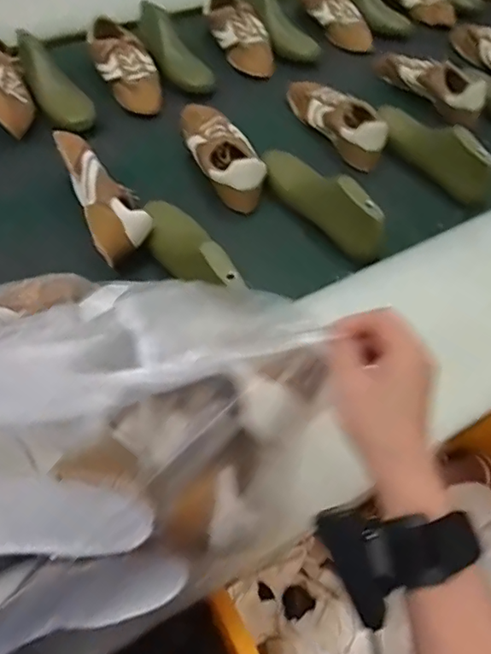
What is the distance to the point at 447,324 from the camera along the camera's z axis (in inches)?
27.84

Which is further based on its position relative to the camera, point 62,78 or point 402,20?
point 402,20

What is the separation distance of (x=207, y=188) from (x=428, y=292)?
40.9 centimetres

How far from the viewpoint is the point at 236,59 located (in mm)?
1150

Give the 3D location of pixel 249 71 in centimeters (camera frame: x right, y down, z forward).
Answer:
(0.9, -54.7, 115.3)

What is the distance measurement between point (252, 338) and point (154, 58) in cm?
89.8

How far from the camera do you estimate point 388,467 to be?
1.030 ft

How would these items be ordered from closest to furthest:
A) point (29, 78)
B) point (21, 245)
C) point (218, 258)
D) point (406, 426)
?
point (406, 426) < point (218, 258) < point (21, 245) < point (29, 78)

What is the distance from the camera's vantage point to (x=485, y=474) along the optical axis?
1.00 metres

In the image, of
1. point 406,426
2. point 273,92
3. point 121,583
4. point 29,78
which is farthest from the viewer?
point 273,92

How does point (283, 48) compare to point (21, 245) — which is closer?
point (21, 245)

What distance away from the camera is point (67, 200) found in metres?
0.81

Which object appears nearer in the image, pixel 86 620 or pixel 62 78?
pixel 86 620

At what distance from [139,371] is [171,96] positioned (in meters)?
0.85

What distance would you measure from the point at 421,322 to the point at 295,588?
45.3 cm

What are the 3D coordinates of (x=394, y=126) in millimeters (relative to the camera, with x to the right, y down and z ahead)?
(267, -357, 961)

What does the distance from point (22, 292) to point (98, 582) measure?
262mm

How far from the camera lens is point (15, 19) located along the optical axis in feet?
4.07

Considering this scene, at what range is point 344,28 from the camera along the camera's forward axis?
1.21 metres

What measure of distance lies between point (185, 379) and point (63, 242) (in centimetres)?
50.2

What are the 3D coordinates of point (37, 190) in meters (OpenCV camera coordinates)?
(-0.317, -0.207, 0.821)

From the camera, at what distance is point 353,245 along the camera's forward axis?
800mm

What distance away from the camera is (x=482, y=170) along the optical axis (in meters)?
0.93
